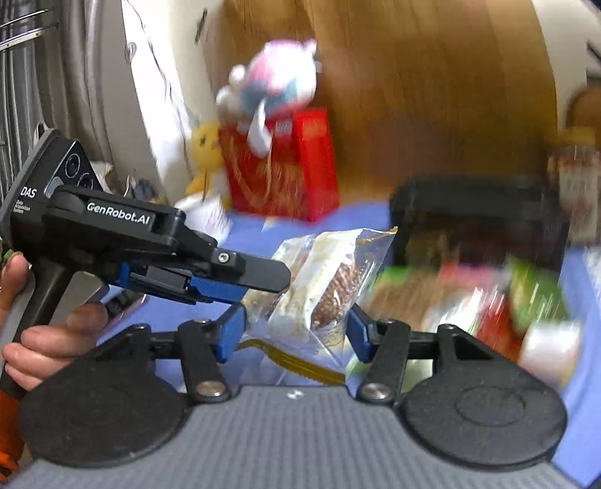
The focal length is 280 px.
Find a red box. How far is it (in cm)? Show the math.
Pixel: (293, 182)
Edge pixels: (271, 119), (291, 217)
Size in pixels = √((291 - 271)² + (217 - 119)²) = 100 px
Physical size ≈ 18.8 cm
Distance from the camera = focal length · physical size / size in pixels = 280 · 18.8 / 100 = 52.6 cm
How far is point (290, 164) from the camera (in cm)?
47.9
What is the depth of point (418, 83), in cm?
38.6
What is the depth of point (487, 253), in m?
0.261
